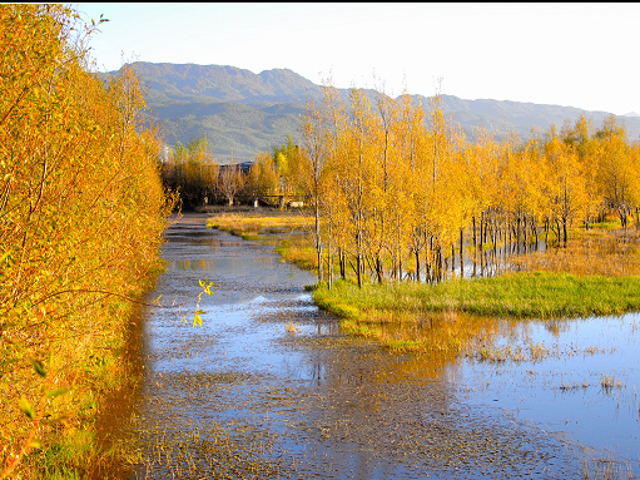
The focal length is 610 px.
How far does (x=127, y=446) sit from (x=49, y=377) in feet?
26.4

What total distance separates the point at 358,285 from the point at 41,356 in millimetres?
22870

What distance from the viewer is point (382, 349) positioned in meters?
20.2

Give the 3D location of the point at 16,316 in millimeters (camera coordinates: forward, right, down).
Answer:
(7657, -3807, 960)

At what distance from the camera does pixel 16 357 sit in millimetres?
8150

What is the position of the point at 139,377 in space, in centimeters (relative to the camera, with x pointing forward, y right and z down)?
(1689, -501, 383)

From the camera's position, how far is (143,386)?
16.2m

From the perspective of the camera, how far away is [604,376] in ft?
55.4

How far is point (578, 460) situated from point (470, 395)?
4.02 metres

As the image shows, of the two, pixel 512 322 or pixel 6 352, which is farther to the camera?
pixel 512 322

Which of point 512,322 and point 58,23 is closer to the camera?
point 58,23

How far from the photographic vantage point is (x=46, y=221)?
331 inches

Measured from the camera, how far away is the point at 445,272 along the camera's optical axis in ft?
117

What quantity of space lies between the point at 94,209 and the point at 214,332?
1215cm

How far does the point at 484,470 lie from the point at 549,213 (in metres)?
52.5

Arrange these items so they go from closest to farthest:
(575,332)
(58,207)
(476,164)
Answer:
(58,207)
(575,332)
(476,164)

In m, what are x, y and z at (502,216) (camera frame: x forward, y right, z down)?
(60.86, 18.46, -2.40)

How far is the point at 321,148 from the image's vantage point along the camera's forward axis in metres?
30.2

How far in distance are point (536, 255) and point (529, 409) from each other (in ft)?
119

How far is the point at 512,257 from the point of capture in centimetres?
4729

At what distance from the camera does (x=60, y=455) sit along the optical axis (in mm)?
11265

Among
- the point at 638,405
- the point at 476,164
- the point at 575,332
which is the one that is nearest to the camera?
the point at 638,405

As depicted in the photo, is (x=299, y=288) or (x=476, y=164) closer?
(x=299, y=288)
